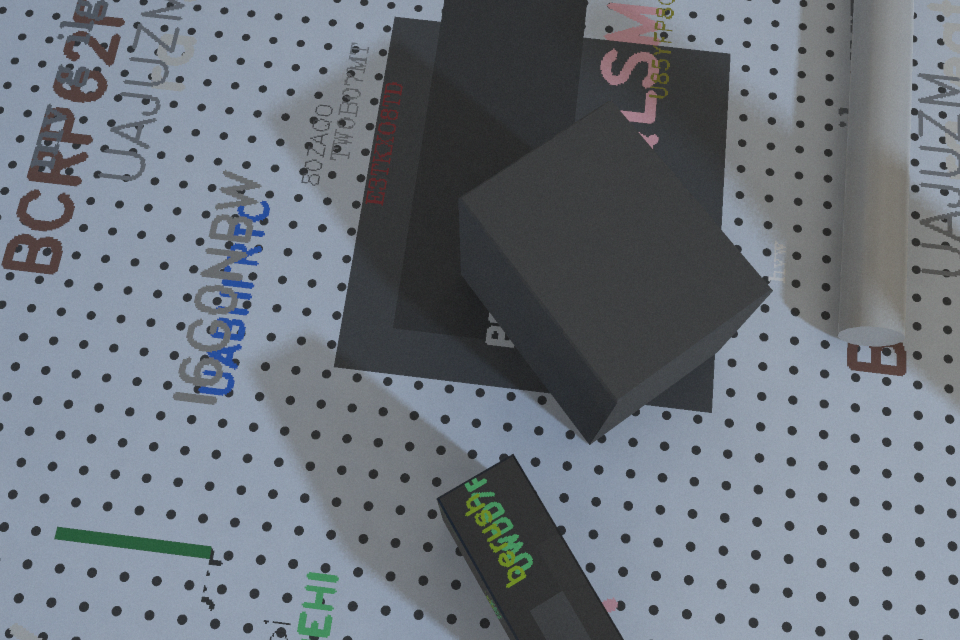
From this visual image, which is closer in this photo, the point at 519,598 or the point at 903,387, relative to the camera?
the point at 519,598

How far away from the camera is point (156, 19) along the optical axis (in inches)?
17.38

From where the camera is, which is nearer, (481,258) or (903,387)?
(481,258)

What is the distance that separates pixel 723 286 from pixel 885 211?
11.0 centimetres

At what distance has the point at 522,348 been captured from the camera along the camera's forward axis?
385mm

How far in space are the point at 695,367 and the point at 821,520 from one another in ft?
0.249

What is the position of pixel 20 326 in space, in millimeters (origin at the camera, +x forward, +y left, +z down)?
(397, 189, 3)

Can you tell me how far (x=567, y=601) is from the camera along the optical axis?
0.298 meters

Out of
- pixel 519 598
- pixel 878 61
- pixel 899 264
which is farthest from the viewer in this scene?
pixel 878 61

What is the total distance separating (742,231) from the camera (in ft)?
1.352

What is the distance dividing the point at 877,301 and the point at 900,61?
11.0 cm

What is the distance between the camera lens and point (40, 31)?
0.439 metres

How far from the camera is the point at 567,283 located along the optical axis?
1.056 ft

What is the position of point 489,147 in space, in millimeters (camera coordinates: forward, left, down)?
(423, -4, -76)

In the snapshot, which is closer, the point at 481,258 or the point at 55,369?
the point at 481,258

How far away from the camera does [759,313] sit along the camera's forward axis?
401 mm

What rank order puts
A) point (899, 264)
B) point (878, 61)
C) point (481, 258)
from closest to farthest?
1. point (481, 258)
2. point (899, 264)
3. point (878, 61)

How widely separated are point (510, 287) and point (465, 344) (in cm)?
6.0

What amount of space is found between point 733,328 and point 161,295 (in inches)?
9.07

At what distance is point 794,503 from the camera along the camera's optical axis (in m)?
0.378

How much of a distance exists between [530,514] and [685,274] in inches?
3.73

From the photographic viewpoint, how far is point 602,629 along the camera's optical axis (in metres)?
0.295

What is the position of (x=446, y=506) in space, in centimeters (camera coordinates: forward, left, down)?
(30.6, 1.1, 5.9)
